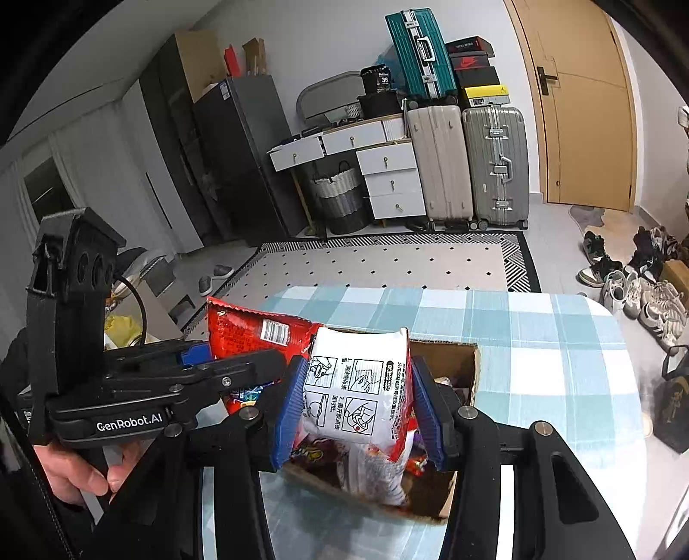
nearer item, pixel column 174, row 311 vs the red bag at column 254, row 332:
red bag at column 254, row 332
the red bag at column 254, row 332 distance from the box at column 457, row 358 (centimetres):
18.7
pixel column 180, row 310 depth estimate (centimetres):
166.1
